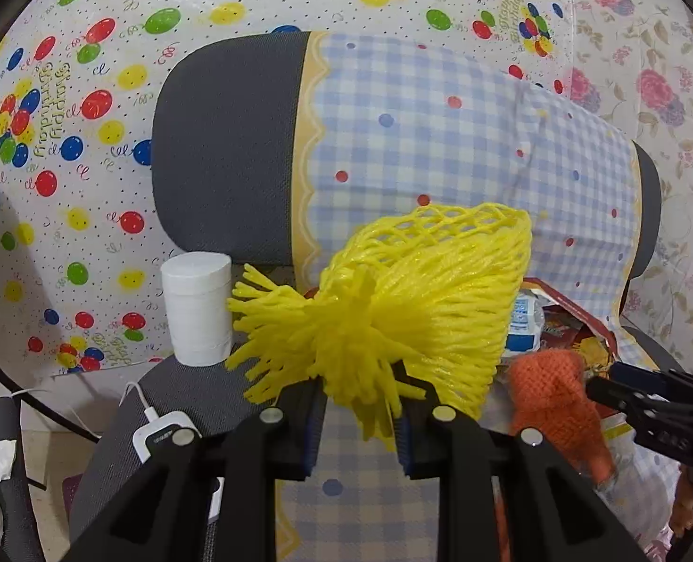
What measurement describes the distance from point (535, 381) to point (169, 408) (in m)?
0.326

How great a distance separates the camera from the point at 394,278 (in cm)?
11.8

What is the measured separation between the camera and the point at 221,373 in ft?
0.881

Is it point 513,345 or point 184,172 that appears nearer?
point 513,345

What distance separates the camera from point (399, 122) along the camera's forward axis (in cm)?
25.4

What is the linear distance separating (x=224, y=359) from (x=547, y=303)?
0.366 metres

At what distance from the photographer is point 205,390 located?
24.6 cm

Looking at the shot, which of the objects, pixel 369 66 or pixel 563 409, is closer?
pixel 563 409

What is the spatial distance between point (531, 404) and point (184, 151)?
409mm

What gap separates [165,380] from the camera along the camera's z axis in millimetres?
244

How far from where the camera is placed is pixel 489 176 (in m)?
0.265

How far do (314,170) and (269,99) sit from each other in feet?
0.302

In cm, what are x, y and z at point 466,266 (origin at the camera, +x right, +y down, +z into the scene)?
(5.5, -0.7, 12.6)

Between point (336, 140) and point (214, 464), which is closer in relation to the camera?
point (214, 464)

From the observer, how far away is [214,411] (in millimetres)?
227

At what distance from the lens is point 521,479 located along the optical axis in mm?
49

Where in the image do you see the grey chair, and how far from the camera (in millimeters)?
[225,161], 260 millimeters

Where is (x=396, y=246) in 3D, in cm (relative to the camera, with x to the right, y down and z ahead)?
(2.4, -1.6, 13.6)

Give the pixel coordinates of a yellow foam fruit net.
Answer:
(404, 312)
